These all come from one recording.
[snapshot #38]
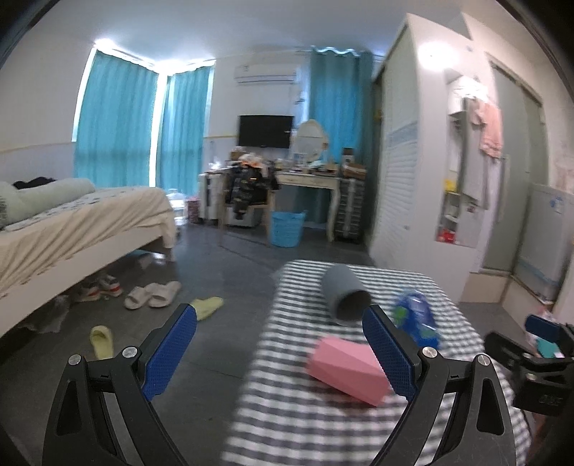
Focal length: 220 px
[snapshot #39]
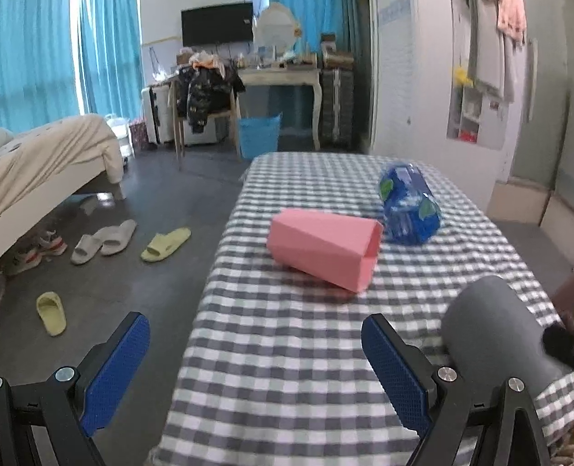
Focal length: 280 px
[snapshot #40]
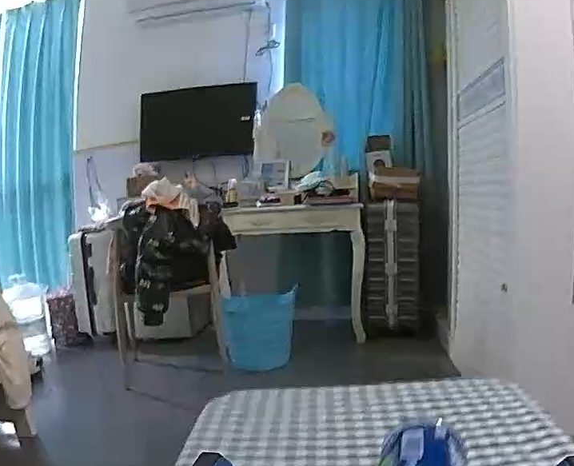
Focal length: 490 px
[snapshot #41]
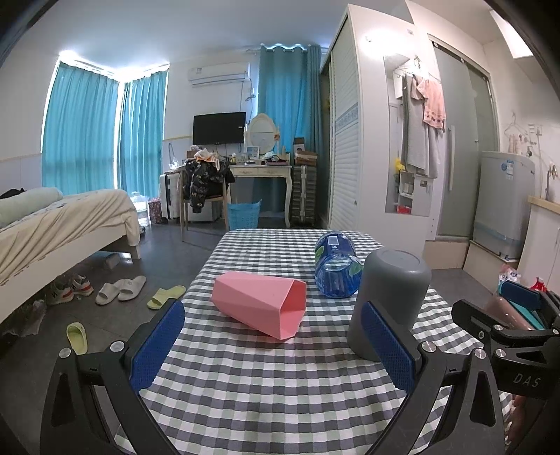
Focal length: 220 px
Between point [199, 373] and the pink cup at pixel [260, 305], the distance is 3.6 inches.
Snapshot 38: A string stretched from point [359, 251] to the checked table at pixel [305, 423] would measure 86.4 inches.
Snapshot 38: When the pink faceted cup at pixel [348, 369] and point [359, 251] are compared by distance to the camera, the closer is the pink faceted cup at pixel [348, 369].
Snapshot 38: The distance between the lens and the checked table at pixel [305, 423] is 6.6 inches.
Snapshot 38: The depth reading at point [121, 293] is 43.5 inches.
